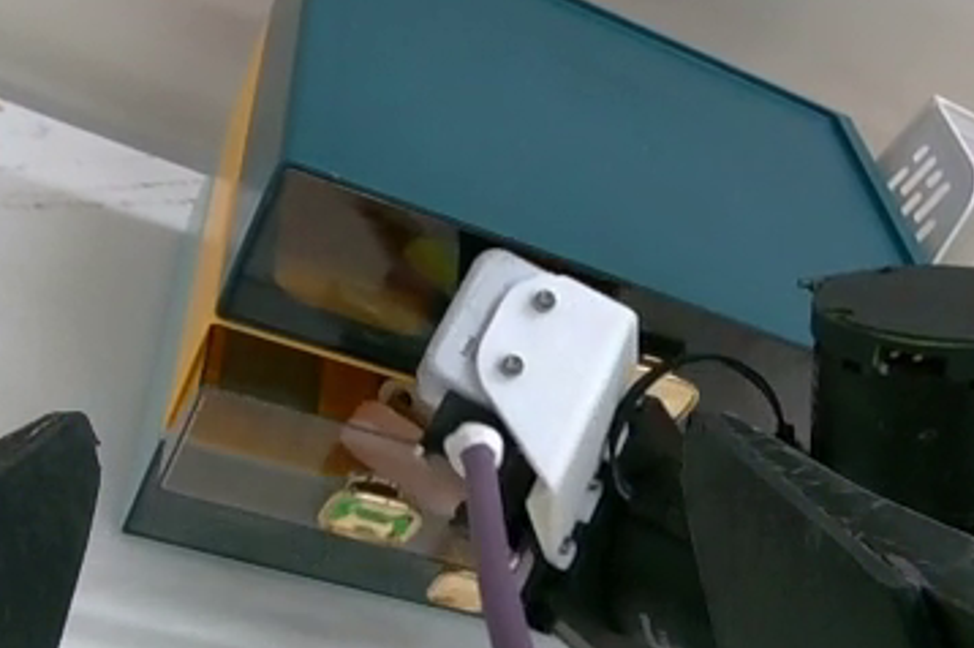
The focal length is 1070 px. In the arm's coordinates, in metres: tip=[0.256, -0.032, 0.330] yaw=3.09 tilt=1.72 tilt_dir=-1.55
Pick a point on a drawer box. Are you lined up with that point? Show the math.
Drawer box: at (553, 112)
Spot straight below the gripper: below the image
Error right in the image ≈ 0.108 m
Error up in the image ≈ 0.300 m
Image right, in the arm's axes = (cos(yaw), sin(yaw)) = (cos(3.09), sin(3.09)) = (-0.999, 0.052)
Image up, in the arm's axes = (-sin(yaw), cos(yaw)) = (-0.052, -0.999)
Move = error right * image right + error up * image up = 0.108 * (-0.999, 0.052) + 0.300 * (-0.052, -0.999) = (-0.123, -0.294) m
New position = tip + move = (0.256, -0.032) + (-0.123, -0.294) = (0.133, -0.326) m
Length of the move = sqrt((-0.123)^2 + (-0.294)^2) = 0.319 m
Lined up (within 0.02 m)? 0.319 >= 0.02, so no
